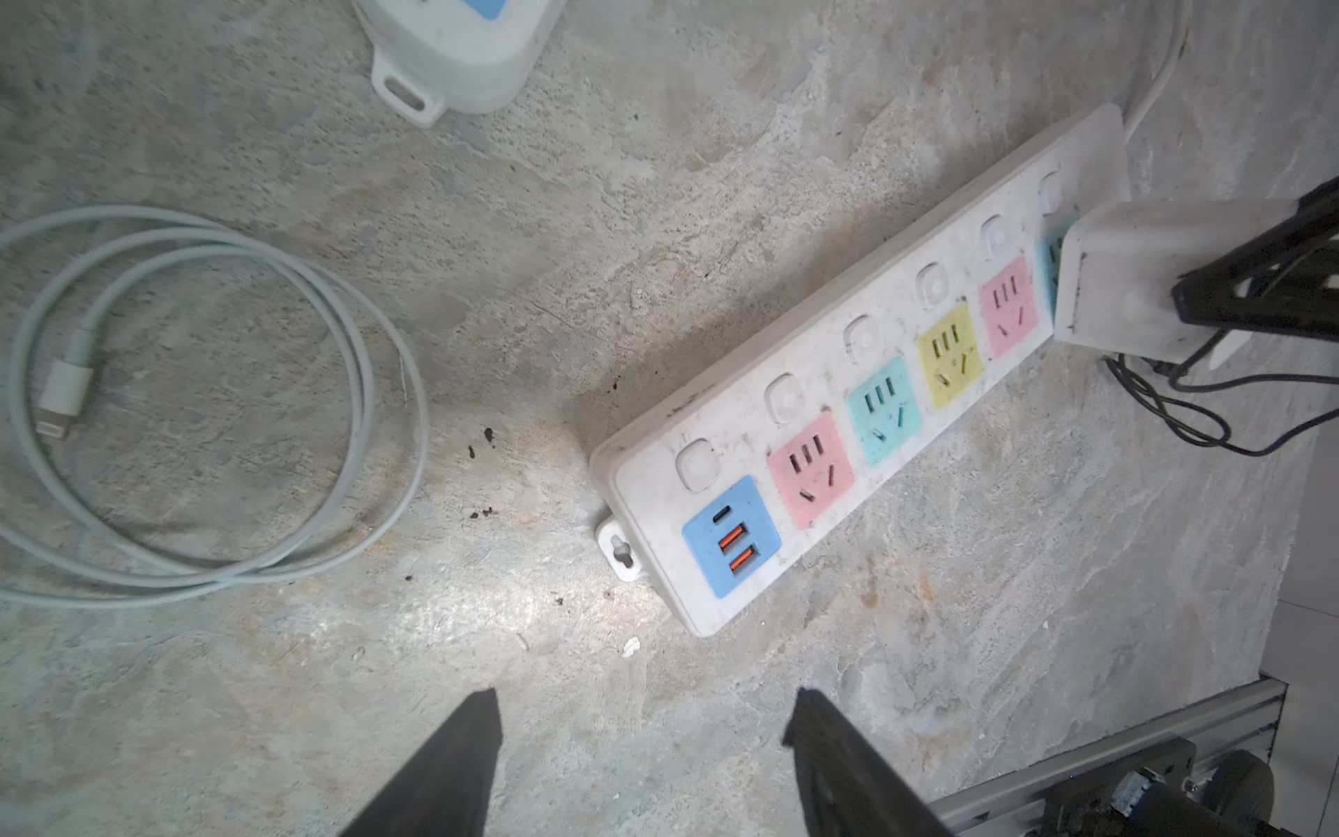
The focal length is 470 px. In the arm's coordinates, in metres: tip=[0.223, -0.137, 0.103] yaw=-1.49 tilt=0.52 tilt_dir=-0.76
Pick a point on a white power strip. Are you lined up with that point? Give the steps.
White power strip: pixel (760, 455)
Where the gripper would land: (555, 548)
Error right in the picture ≈ 0.069 m
Error up in the picture ≈ 0.035 m
Picture right, in the arm's axes = (cos(yaw), sin(yaw)) = (cos(-1.49), sin(-1.49)) = (0.081, -0.997)
Picture up, in the arm's axes = (-sin(yaw), cos(yaw)) = (0.997, 0.081)
Move = error right · picture right + error up · picture up = 0.069 · (0.081, -0.997) + 0.035 · (0.997, 0.081) = (0.040, -0.066) m
Target = tip + move = (0.223, -0.137) + (0.040, -0.066) = (0.263, -0.203) m
Distance to move = √(0.040² + (-0.066)²) = 0.077 m
Lined up (within 0.02 m)? 0.077 ≥ 0.02, so no
